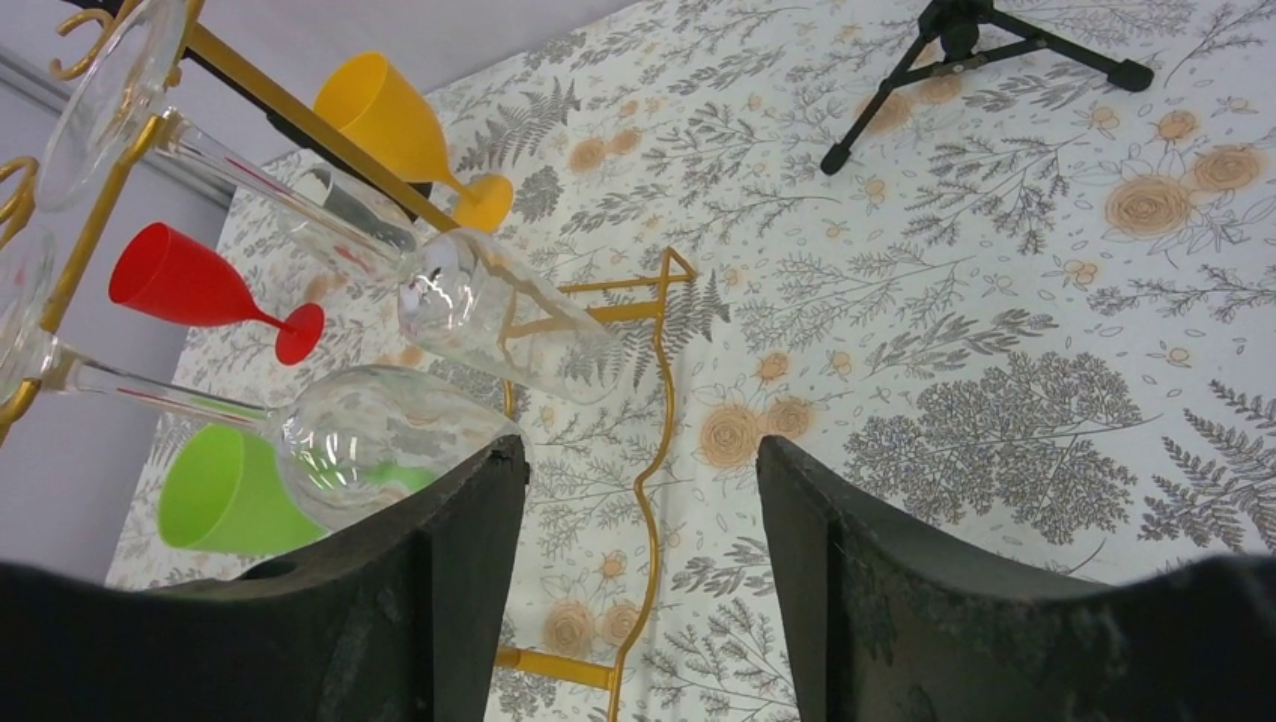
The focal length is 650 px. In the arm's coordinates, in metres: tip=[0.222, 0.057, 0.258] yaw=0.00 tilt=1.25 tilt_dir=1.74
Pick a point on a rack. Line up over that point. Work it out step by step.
Rack: pixel (223, 60)
Where the gripper would land: (854, 536)
Offset right in the image ≈ -0.185 m
Offset up in the image ≈ 0.178 m
Image right, in the arm's axes = (cos(yaw), sin(yaw)) = (cos(0.00), sin(0.00)) = (1.000, 0.000)
Image up, in the arm's axes = (-sin(yaw), cos(yaw)) = (0.000, 1.000)
Move = offset right · image right + offset up · image up = -0.185 · (1.000, 0.000) + 0.178 · (0.000, 1.000) = (-0.185, 0.178) m
Goal = tip + move = (0.222, 0.057) + (-0.185, 0.178) = (0.037, 0.235) m
Distance to move = √((-0.185)² + 0.178²) = 0.257 m
Lined up before moving (within 0.02 m)? 0.257 ≥ 0.02, so no
